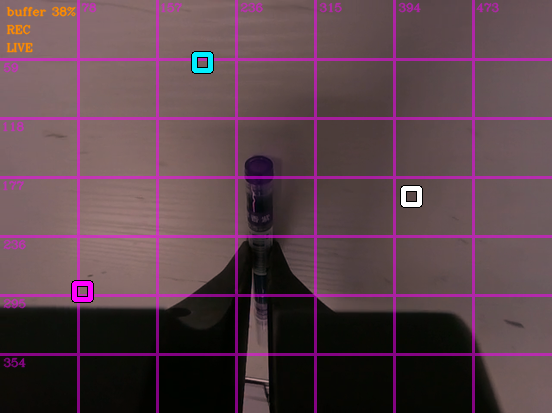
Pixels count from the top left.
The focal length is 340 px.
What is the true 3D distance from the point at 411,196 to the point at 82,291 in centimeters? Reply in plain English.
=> A string stretched from the point at 411,196 to the point at 82,291 would measure 20.4 centimeters.
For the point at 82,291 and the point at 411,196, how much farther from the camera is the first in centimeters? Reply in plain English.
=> The extra depth of the point at 82,291 over the point at 411,196 is 9.8 centimeters.
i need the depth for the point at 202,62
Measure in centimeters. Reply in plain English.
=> Seen from the camera, the point at 202,62 lies at a depth of 9.2 centimeters.
